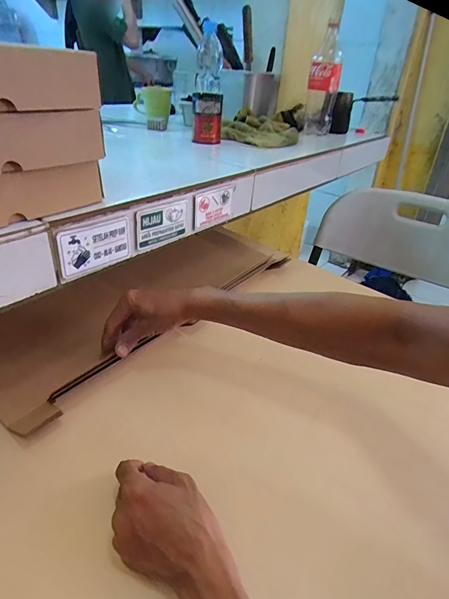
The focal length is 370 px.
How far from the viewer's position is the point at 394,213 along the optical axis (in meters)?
0.994

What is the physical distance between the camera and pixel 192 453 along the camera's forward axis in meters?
0.448

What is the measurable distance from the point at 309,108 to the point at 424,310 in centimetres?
84.2

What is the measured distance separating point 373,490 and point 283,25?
40.72 inches

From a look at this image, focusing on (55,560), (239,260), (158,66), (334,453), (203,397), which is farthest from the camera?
(158,66)

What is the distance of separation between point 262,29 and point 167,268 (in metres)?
0.654

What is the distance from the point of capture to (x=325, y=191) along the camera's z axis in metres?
2.065

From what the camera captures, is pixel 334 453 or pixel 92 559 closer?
pixel 92 559

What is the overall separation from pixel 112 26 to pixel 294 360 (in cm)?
208.8

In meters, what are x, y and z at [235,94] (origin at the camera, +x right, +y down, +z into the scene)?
(0.029, -0.521, 0.946)

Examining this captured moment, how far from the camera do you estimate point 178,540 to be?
313mm

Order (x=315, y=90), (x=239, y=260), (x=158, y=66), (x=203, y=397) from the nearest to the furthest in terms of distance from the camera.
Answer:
(x=203, y=397) → (x=239, y=260) → (x=315, y=90) → (x=158, y=66)

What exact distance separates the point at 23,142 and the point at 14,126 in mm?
15

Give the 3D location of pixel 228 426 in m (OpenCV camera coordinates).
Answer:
(0.005, 0.168, 0.487)

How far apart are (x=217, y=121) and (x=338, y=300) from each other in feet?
1.962

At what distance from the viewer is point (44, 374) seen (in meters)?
0.517

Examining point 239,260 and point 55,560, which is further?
point 239,260

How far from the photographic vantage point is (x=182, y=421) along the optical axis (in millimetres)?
478

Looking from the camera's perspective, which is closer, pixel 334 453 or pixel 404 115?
pixel 334 453

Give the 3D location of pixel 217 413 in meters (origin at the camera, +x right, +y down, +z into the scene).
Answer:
(-0.010, 0.154, 0.499)

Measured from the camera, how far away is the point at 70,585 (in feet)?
1.128

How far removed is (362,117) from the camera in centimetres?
188.1

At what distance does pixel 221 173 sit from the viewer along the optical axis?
886mm
